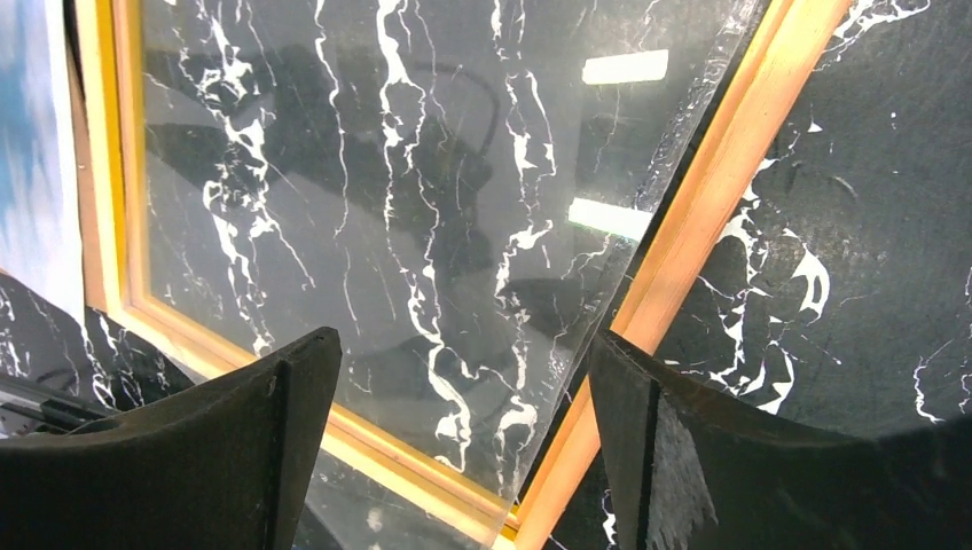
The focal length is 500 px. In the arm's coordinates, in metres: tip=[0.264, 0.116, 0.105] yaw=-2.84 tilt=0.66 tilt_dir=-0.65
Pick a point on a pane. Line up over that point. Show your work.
Pane: pixel (393, 157)
Going straight down, the gripper lands at: (548, 254)
Error right in the picture ≈ -0.079 m
Error up in the picture ≈ 0.040 m
Picture right, in the arm's axes = (cos(yaw), sin(yaw)) = (cos(-2.84), sin(-2.84)) = (-0.955, -0.297)
Picture up, in the arm's axes = (-sin(yaw), cos(yaw)) = (0.297, -0.955)
Move = error right * picture right + error up * picture up = -0.079 * (-0.955, -0.297) + 0.040 * (0.297, -0.955) = (0.087, -0.015) m
New position = tip + move = (0.264, 0.116) + (0.087, -0.015) = (0.351, 0.101) m
Distance to move = sqrt(0.087^2 + (-0.015)^2) = 0.088 m
Lined up to begin with (within 0.02 m)? 0.088 >= 0.02, so no
